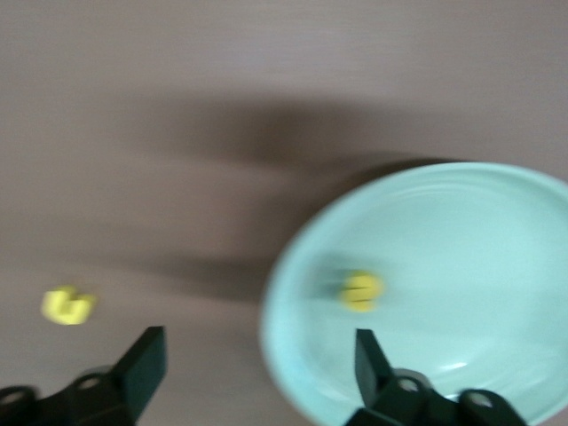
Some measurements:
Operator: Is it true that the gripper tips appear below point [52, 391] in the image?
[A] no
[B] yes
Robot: [A] no
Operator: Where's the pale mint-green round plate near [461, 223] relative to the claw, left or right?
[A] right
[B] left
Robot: [A] right
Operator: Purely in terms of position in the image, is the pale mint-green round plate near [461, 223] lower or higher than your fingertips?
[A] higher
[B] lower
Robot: [A] higher
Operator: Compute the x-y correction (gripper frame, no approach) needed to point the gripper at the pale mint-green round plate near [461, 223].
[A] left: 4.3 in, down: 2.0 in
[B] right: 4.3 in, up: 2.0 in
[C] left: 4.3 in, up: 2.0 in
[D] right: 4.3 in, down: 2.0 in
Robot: [B] right: 4.3 in, up: 2.0 in
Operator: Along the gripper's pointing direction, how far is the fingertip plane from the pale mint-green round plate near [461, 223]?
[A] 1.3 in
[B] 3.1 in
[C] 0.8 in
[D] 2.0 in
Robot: [A] 1.3 in
